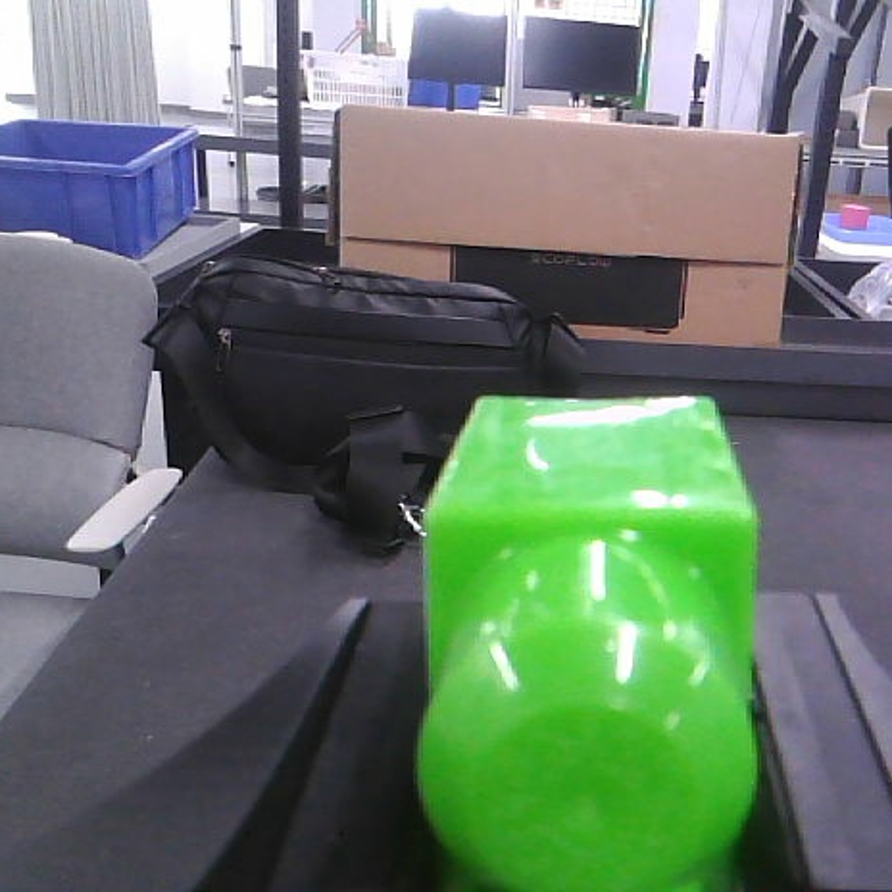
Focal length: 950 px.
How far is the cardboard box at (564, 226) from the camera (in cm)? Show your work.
True size ≈ 44.8 cm
Edges: (341, 210), (790, 243)
Size in pixels = sqrt((790 - 341)^2 + (243 - 210)^2) = 450 px
Distance from the camera = focal length * true size / size in pixels = 950 * 44.8 / 450 = 94.6 cm
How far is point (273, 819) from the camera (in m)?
0.073
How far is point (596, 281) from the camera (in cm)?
95.7
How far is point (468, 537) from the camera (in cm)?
8.6
